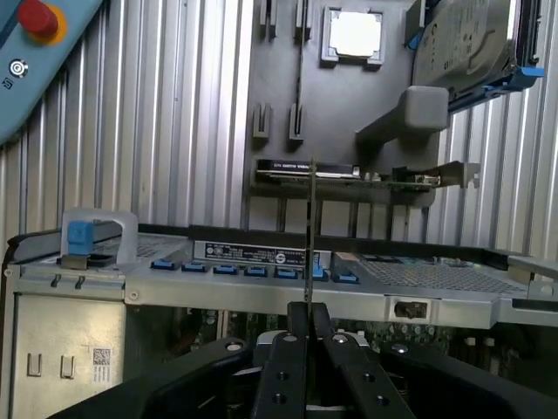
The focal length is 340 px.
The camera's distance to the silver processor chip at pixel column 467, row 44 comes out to 26.3 centimeters.
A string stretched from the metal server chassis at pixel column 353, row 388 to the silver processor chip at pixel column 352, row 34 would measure 35.2 centimeters.
